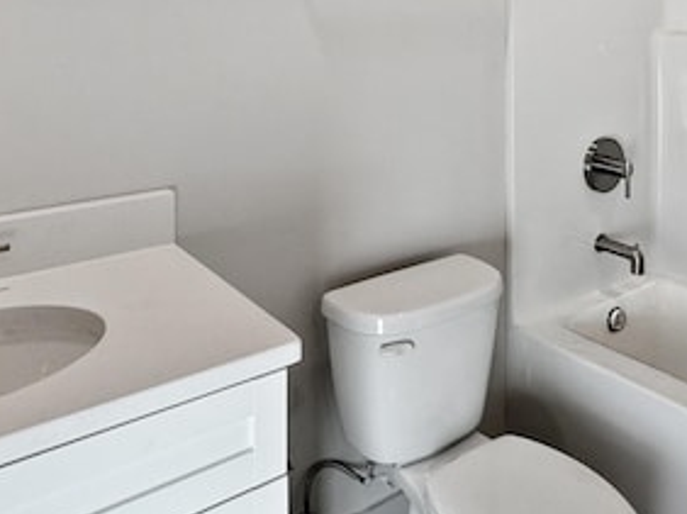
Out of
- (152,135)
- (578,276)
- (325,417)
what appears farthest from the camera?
(578,276)

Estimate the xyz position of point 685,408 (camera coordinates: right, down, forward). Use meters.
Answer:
(0.77, 0.33, 1.62)

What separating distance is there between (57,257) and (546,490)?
1.03 metres

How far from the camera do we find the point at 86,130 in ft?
4.49

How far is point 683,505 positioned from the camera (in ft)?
5.56

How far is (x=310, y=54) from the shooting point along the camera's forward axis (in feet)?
5.11

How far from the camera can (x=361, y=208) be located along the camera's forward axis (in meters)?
1.73

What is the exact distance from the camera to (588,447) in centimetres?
189

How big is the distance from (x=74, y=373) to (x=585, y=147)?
1.59 meters

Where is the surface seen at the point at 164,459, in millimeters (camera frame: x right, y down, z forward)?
(-222, 248, 1009)

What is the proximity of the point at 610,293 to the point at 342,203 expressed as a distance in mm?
1014

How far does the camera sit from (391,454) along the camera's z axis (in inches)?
64.3

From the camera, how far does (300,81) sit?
61.6 inches

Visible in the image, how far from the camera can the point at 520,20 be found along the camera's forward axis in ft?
6.10

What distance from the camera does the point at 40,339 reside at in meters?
1.27

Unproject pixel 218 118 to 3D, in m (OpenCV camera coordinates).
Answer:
(-0.25, -0.29, 1.49)

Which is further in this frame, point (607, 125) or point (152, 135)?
point (607, 125)

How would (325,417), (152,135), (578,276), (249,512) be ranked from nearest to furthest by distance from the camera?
1. (249,512)
2. (152,135)
3. (325,417)
4. (578,276)

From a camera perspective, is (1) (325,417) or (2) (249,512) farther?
(1) (325,417)

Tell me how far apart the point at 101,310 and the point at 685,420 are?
4.09 feet

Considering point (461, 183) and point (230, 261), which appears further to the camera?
point (461, 183)

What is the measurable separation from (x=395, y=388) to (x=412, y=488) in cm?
23

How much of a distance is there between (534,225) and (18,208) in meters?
1.31
